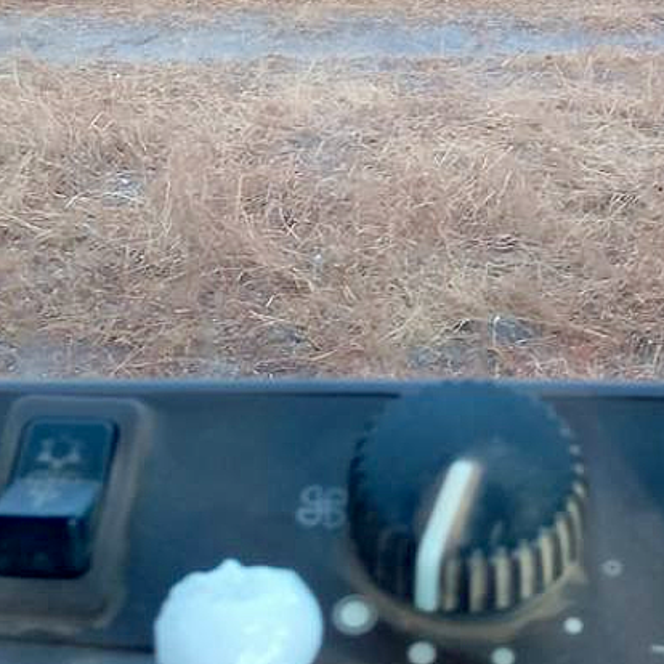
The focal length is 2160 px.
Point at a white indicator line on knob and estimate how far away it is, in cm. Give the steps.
Position in the image: (443, 531)
Edge pixels: (417, 608), (467, 459)
Apparent span = √((467 − 417)² + (608 − 459)²) = 157 px
Real span ≈ 2.4 cm
Depth = focal length × real span / apparent span = 2160 × 2.4 / 157 = 33.0 cm
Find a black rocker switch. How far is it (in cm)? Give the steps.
Position in the image: (52, 499)
Edge pixels: (21, 576), (84, 419)
Apparent span = √((84 − 21)² + (576 − 419)²) = 169 px
Real span ≈ 2.8 cm
Depth = focal length × real span / apparent span = 2160 × 2.8 / 169 = 35.8 cm
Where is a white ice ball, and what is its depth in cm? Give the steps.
Position in the image: (238, 635)
Edge pixels: (154, 656), (319, 615)
Apparent span = √((319 − 154)² + (656 − 615)²) = 170 px
Real span ≈ 2.6 cm
Depth = focal length × real span / apparent span = 2160 × 2.6 / 170 = 33.0 cm
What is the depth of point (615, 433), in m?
0.376
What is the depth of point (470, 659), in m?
0.345
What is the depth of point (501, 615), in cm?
34.5
